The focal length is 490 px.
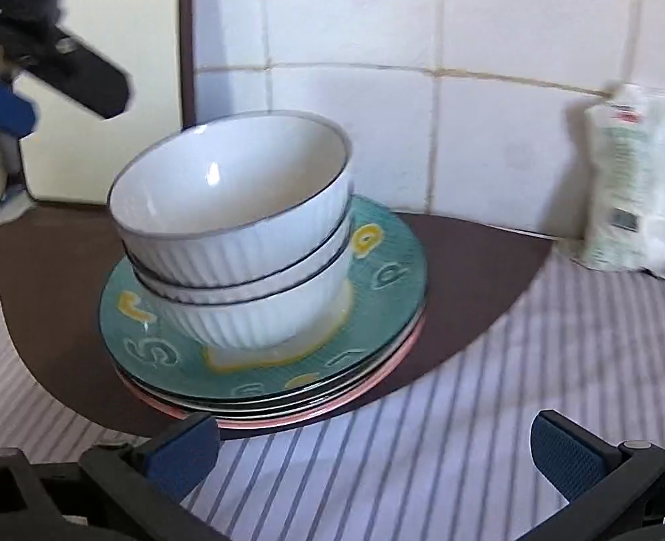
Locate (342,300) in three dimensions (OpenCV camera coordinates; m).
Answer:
(0.005, 0.015, 0.256)

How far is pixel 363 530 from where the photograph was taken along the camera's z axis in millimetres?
203

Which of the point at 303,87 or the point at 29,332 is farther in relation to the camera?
the point at 303,87

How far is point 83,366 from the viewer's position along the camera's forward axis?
299mm

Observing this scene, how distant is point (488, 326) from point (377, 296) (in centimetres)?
9.1

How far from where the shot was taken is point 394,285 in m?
0.269

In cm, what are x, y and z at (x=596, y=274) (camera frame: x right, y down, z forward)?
(20.2, 0.1, 34.4)

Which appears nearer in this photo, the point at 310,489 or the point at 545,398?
the point at 310,489

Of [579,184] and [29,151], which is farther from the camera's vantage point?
[29,151]

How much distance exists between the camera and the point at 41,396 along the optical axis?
278mm

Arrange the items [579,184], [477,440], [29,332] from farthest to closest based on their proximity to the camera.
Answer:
[579,184]
[29,332]
[477,440]

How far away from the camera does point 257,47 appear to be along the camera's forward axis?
0.404 meters

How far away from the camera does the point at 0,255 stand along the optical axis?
1.393ft

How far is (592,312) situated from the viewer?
0.311 m

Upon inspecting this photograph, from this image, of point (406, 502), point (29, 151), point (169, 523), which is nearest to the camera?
point (169, 523)

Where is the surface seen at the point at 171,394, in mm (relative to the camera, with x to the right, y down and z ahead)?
(-78, 58, 225)

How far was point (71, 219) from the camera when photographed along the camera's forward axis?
0.468 meters

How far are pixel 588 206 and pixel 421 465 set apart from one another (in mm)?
269

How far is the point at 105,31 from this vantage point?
15.43 inches

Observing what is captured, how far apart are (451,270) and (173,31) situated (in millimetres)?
301

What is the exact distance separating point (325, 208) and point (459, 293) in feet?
0.545

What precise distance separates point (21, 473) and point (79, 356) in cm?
26.3

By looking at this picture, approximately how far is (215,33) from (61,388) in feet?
1.053
